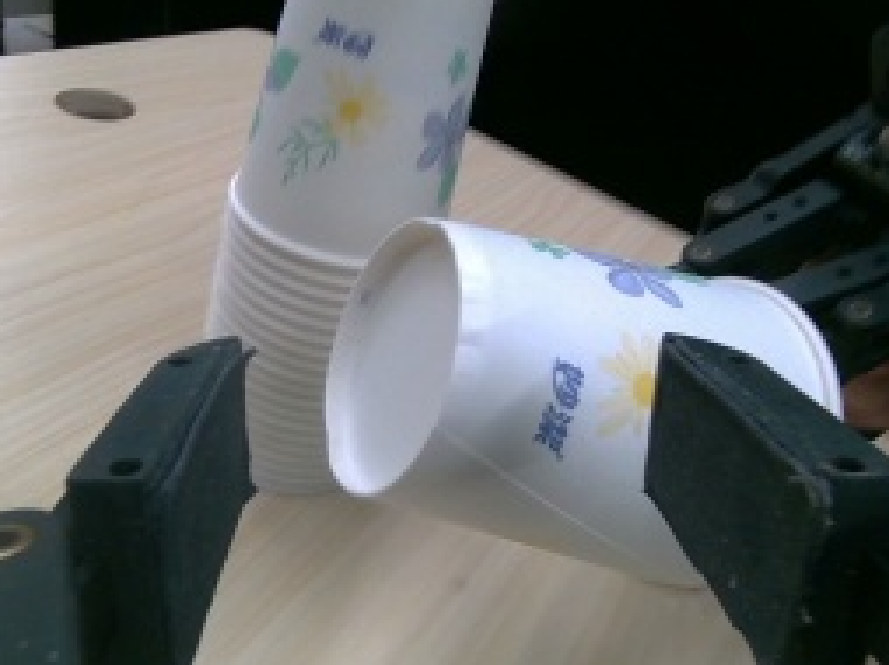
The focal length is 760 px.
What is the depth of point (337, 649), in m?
0.236
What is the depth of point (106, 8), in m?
1.453
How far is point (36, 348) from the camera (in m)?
0.304
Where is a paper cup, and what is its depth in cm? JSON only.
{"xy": [348, 166], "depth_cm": 20.5}
